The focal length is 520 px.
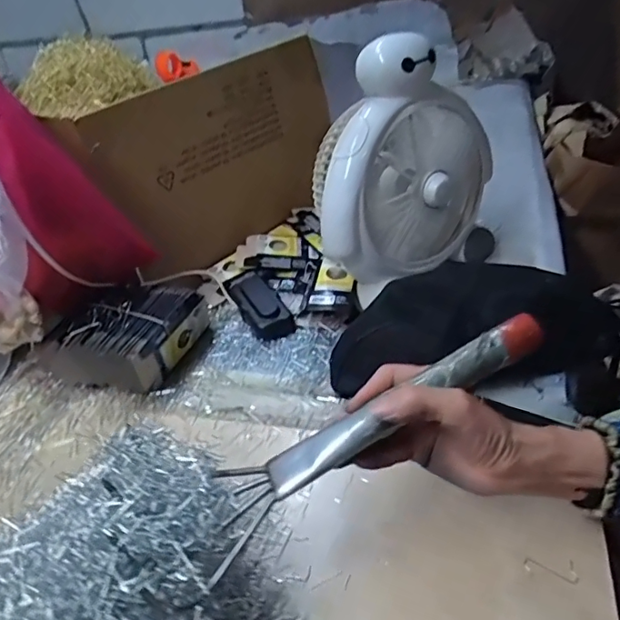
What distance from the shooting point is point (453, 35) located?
4.595ft

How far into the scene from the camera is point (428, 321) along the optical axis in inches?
19.59

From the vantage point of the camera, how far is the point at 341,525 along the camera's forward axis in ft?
1.391

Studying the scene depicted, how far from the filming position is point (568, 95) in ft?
6.281

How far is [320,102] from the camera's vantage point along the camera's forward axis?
80.2 centimetres

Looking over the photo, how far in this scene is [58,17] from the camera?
190.1 centimetres

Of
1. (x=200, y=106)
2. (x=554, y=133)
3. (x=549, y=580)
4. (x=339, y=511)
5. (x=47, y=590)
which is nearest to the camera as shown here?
(x=47, y=590)

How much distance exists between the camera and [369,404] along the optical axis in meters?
0.356

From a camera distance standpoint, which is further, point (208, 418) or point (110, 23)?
point (110, 23)

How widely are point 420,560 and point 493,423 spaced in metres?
0.138

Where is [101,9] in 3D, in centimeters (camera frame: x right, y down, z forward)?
(-74.8, -107.7, 186.6)

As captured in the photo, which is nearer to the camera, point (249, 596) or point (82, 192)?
point (249, 596)

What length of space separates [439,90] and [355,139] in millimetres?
116

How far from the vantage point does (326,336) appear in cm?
61.3

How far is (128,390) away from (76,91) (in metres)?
0.600

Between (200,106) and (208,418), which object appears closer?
(208,418)

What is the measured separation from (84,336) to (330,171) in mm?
318

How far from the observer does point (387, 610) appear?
0.380 metres

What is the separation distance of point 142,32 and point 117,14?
0.378 feet

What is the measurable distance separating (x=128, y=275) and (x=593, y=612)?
53.0 cm

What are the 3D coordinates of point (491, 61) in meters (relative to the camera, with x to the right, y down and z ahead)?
(0.436, -0.598, 1.251)

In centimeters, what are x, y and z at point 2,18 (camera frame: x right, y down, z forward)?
(-118.1, -111.9, 199.8)

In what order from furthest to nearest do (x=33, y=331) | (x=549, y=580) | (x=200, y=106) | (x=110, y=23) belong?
(x=110, y=23)
(x=200, y=106)
(x=33, y=331)
(x=549, y=580)
